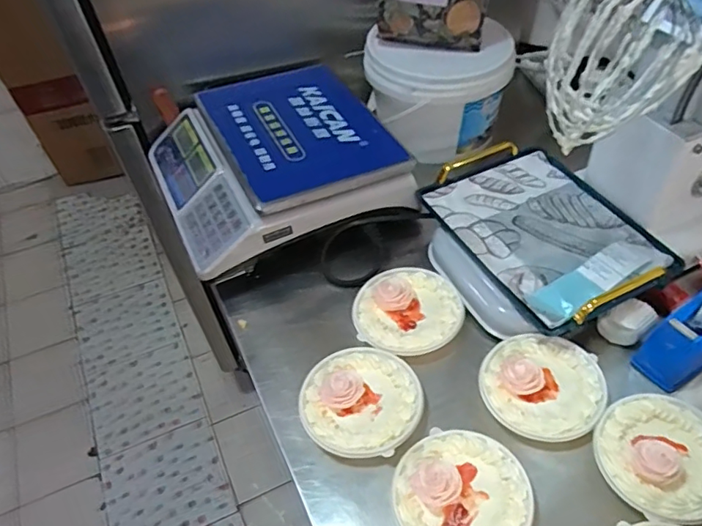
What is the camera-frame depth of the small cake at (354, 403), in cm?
60.1
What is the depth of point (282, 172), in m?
0.757
